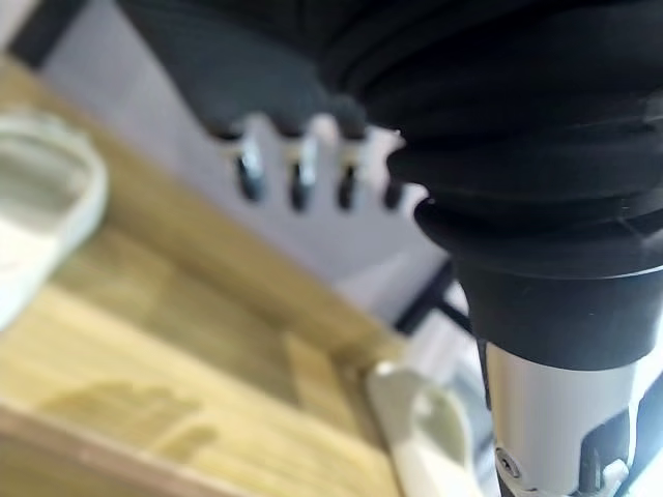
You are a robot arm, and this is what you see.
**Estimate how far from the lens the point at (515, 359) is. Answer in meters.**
0.095 m.

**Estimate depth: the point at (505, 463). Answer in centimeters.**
11.6 cm.

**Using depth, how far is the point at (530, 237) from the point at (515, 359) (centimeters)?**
4.4 cm.

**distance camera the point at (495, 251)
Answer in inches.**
2.8 in.

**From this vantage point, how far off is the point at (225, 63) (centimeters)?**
8.5 cm.

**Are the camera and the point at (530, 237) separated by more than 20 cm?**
No.

